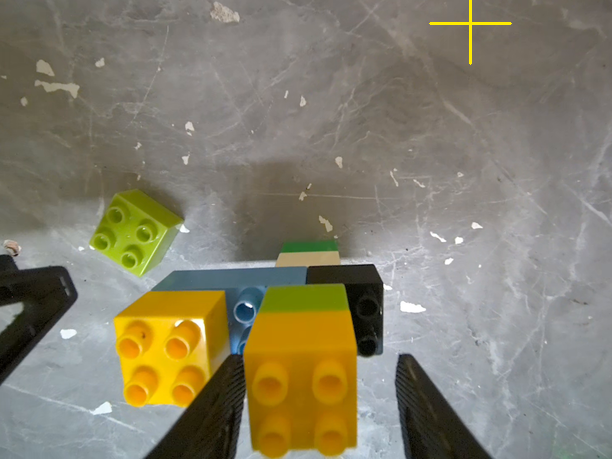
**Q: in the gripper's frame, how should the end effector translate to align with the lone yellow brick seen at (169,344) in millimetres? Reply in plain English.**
Move 50 millimetres to the left and 8 millimetres up.

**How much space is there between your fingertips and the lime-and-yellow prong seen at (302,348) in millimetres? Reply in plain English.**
The fingertips are 21 millimetres from the lime-and-yellow prong seen at (302,348).

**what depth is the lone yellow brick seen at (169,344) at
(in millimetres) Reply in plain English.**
It's 94 millimetres away.

